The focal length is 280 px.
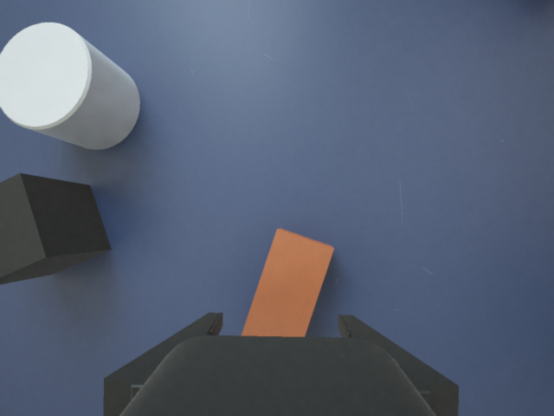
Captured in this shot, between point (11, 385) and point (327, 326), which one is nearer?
point (327, 326)

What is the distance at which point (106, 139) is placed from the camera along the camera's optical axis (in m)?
0.188

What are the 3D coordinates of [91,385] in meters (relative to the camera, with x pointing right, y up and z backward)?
(-0.125, -0.119, -0.192)

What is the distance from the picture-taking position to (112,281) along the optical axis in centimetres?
19.4

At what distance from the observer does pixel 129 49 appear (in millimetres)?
202

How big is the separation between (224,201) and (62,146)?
128 mm

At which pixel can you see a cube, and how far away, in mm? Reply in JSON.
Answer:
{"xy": [47, 227], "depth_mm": 155}

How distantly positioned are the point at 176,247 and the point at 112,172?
70mm

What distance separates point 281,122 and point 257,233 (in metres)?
0.073

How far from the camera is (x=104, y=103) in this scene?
167 mm

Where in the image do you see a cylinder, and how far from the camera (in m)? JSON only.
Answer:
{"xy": [66, 87], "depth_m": 0.154}

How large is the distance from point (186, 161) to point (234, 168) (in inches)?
1.32

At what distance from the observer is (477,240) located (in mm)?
165

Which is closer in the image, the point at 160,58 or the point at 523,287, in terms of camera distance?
the point at 523,287

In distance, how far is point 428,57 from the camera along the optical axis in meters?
0.175

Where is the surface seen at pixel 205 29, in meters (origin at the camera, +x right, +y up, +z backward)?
(-0.049, 0.123, -0.195)

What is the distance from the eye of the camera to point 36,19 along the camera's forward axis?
21.4 cm

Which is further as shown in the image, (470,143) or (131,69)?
(131,69)

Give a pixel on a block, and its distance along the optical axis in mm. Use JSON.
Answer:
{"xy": [288, 286], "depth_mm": 159}

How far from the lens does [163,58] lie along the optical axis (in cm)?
19.8
